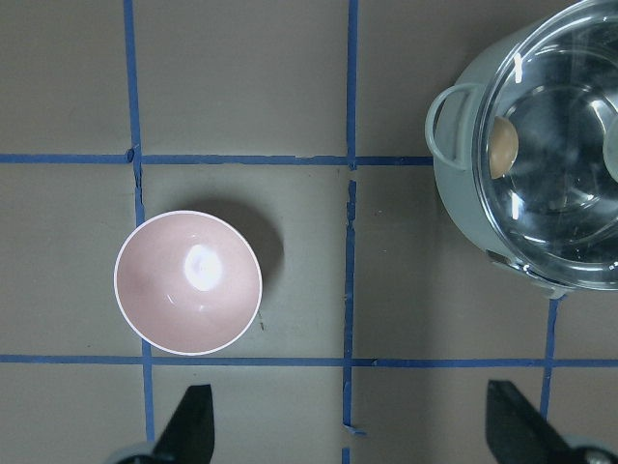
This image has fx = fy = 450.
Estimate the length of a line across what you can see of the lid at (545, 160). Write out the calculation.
Real size ~ 20.7 cm
Edge pixels: (545, 22), (545, 276)
Size in pixels = 276 - 22 = 254 px
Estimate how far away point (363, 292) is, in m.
0.522
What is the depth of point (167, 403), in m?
0.545
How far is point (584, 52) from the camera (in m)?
0.426
